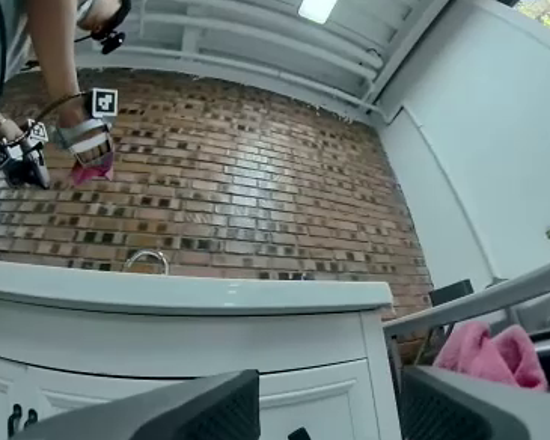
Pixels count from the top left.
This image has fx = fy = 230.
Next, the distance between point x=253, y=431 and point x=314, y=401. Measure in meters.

0.287 metres

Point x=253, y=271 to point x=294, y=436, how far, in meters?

0.692 metres

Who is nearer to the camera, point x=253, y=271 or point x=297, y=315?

point x=297, y=315

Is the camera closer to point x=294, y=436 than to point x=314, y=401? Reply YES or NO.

YES

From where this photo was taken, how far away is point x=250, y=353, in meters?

0.325 metres

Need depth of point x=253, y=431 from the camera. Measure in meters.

0.089 metres

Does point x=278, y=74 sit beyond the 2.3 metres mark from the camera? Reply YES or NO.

NO

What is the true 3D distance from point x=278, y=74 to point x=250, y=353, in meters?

1.905 metres

